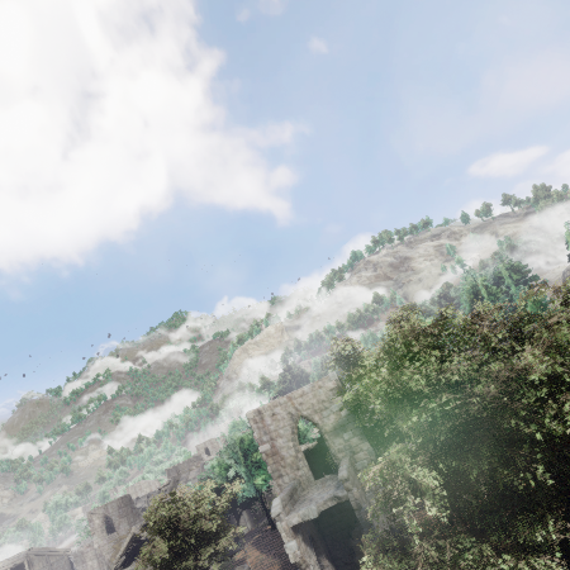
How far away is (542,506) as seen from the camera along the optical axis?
9.13 m

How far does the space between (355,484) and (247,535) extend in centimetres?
3213

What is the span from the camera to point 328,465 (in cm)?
2777

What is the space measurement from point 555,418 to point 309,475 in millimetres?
17183

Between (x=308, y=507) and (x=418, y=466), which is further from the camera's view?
(x=308, y=507)

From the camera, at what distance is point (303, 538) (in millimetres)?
18139

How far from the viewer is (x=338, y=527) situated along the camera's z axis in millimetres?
21732

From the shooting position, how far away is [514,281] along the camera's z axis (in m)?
58.4

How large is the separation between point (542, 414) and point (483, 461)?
151 centimetres

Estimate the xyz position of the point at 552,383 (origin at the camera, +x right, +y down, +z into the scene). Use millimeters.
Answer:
(5463, 2101, 8570)

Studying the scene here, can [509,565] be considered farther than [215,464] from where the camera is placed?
No

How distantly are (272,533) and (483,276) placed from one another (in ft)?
119

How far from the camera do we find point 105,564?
173ft

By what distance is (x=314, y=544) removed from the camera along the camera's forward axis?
1970cm

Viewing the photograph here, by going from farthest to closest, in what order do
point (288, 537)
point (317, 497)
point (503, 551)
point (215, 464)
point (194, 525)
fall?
point (215, 464)
point (194, 525)
point (317, 497)
point (288, 537)
point (503, 551)

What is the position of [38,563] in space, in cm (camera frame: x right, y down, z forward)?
(-3879, 4400, 5816)

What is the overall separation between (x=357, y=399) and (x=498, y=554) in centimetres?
1226

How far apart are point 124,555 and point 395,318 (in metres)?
35.5

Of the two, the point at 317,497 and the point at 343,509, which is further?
the point at 343,509

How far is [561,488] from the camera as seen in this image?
9723 millimetres

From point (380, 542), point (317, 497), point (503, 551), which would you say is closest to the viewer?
point (503, 551)

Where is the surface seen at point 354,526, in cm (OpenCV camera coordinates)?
(371, 1344, 2162)

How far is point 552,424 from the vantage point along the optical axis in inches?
319
